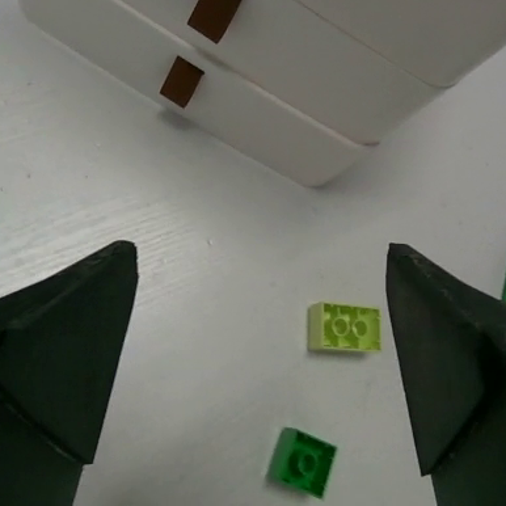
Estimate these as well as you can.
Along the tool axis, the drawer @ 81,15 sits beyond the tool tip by nine inches.
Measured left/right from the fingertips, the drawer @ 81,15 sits five inches left.
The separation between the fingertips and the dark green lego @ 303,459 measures nine inches.
